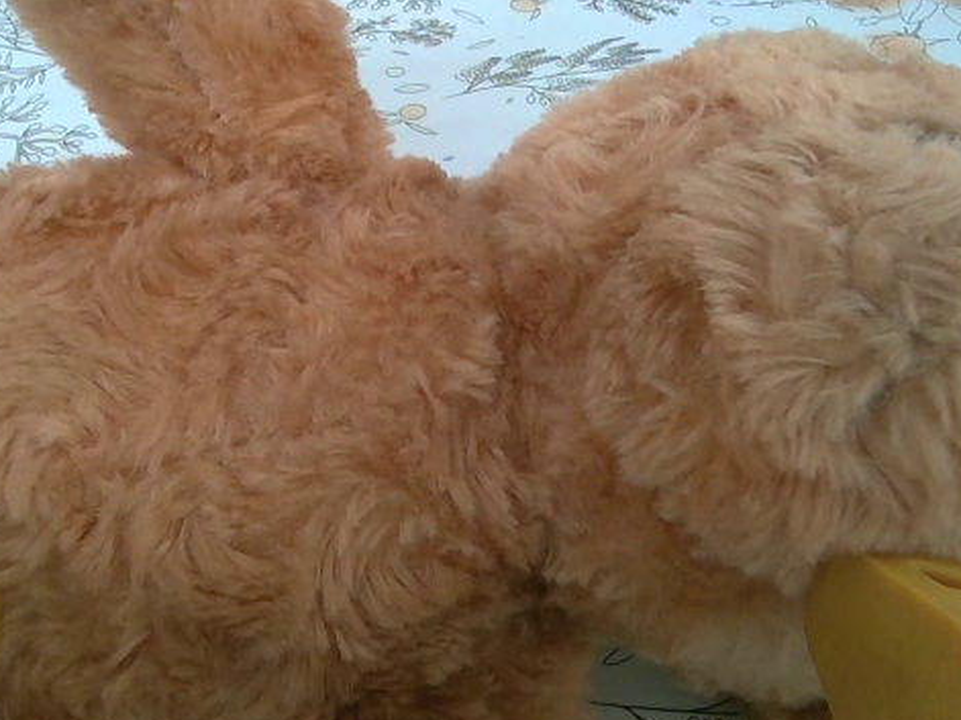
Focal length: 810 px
Operator: For this frame, decide whether the end effector is aligned with the brown teddy bear near <353, 374> to within 0.05m.
Robot: Yes.
Operator: distance camera the brown teddy bear near <353, 374>
Use metres.
Robot: 0.098
